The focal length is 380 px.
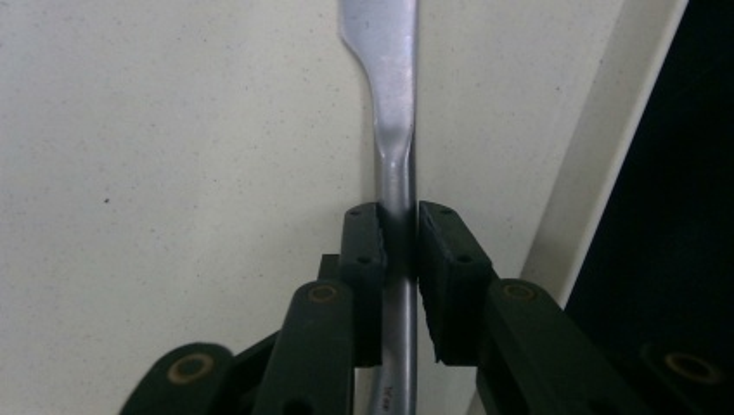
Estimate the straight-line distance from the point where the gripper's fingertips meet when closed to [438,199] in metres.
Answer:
0.016

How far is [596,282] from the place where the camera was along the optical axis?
0.150m

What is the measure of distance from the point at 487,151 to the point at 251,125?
7.0 cm

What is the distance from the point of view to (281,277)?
11.5 cm

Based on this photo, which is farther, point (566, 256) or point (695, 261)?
point (695, 261)

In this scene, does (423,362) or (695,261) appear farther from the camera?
(695,261)

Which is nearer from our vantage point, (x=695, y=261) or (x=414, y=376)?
(x=414, y=376)

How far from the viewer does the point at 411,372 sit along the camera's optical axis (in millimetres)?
99

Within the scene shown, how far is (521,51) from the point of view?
110 millimetres

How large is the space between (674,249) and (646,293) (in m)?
0.021

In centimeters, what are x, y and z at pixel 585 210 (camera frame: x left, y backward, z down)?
(-6.3, -10.7, 0.1)

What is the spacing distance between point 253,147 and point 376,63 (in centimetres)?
4.3

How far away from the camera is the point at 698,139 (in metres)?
0.149

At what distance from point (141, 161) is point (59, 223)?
2.9 cm

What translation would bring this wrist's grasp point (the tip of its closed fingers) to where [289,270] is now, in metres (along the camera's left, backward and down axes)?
(0.033, -0.002, 0.012)

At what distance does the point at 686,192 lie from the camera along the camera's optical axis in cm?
15.1

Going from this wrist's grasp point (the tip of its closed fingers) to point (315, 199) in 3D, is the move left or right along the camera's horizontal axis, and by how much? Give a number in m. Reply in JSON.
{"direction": "left", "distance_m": 0.025}

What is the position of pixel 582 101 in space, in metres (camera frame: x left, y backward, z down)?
(-0.066, -0.114, -0.033)

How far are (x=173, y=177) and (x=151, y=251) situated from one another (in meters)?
0.023

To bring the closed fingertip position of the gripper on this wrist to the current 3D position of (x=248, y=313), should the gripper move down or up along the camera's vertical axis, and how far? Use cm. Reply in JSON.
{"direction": "down", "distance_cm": 2.5}

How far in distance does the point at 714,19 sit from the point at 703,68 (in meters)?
0.018

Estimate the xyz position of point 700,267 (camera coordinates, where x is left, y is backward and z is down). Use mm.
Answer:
(-139, -155, 25)

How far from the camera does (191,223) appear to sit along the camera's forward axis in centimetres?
11.0

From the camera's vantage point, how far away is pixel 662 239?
0.153 m

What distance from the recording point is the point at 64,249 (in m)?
0.107
